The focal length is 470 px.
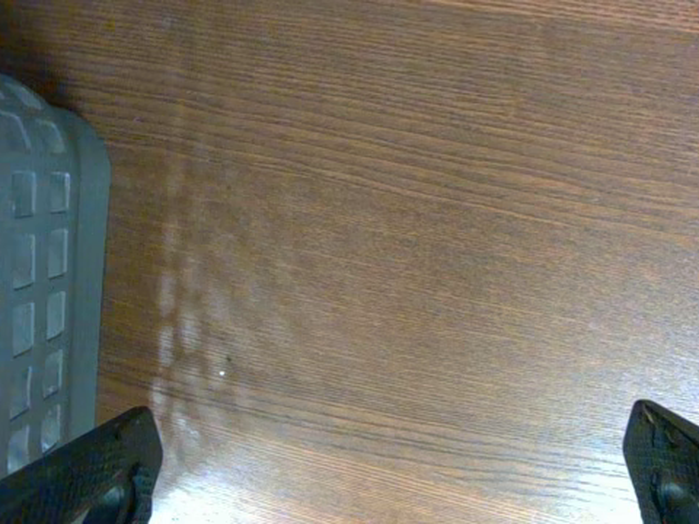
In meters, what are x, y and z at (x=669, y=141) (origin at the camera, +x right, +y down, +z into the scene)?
(0.169, -0.064, 0.233)

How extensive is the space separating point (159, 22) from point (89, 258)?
15.2cm

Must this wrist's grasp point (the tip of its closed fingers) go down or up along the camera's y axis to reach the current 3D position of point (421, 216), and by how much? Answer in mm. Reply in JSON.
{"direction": "up", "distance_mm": 61}

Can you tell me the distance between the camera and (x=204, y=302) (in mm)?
320

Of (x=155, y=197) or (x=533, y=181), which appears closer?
(x=533, y=181)

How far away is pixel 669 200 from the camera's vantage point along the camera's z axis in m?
0.237

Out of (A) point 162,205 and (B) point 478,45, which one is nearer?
(B) point 478,45

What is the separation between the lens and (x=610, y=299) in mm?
253

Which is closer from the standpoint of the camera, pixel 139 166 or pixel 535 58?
pixel 535 58

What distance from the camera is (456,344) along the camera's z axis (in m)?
0.281

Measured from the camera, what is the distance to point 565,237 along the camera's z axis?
25.5cm

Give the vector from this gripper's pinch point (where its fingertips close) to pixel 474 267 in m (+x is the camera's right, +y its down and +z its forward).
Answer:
(0.064, -0.031, 0.176)

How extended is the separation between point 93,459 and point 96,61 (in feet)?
0.984

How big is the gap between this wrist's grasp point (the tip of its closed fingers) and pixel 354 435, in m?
0.229

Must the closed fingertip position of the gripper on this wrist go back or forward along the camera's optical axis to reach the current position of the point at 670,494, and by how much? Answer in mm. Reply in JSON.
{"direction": "back", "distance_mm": 21}

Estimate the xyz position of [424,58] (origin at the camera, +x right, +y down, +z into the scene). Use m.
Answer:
(0.042, -0.113, 0.259)

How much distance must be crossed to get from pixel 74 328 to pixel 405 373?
21.1cm

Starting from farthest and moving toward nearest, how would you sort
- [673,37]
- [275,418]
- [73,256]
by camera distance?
[275,418] → [73,256] → [673,37]

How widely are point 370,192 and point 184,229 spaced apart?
0.409ft

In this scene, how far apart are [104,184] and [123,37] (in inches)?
3.59

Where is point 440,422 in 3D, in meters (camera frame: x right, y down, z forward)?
(0.057, 0.101, 0.293)

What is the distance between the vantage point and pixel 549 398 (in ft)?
0.892

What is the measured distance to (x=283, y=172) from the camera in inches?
11.46

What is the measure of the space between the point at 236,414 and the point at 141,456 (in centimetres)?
24.5

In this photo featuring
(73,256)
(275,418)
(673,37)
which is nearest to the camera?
(673,37)

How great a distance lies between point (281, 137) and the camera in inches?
11.32

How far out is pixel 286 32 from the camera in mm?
276
